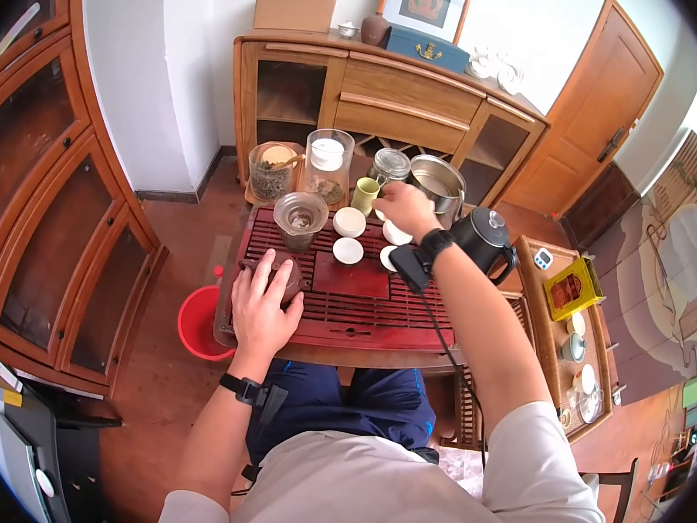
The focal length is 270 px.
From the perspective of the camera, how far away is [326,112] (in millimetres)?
927

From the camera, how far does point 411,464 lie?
32.2 centimetres

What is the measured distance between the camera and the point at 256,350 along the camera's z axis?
0.352 meters

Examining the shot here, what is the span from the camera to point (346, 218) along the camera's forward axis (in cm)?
50.6

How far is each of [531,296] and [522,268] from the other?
9.8 cm

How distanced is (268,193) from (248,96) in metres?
0.601

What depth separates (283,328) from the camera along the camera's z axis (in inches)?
14.76

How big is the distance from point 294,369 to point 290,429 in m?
0.139

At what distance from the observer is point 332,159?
0.619 meters

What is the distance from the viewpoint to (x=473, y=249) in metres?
0.525

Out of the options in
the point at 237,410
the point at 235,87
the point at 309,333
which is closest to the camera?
the point at 237,410

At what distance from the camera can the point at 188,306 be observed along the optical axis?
0.661 metres

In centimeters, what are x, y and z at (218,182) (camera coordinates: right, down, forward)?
(-74.1, -44.9, 135.5)

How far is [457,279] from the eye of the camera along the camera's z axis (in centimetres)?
31.6

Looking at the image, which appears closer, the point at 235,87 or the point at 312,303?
the point at 312,303

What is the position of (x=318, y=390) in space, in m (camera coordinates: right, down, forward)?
(-0.062, 0.276, 0.527)

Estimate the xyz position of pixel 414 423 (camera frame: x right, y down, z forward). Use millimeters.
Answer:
(134, 329, 461)

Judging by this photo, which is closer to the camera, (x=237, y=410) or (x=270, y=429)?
(x=237, y=410)

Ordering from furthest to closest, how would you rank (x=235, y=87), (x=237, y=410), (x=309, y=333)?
(x=235, y=87), (x=309, y=333), (x=237, y=410)

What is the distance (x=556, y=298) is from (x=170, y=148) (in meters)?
1.634

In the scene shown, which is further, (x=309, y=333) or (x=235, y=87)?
(x=235, y=87)

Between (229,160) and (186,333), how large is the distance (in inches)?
47.08

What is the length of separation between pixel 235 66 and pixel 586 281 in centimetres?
133.9
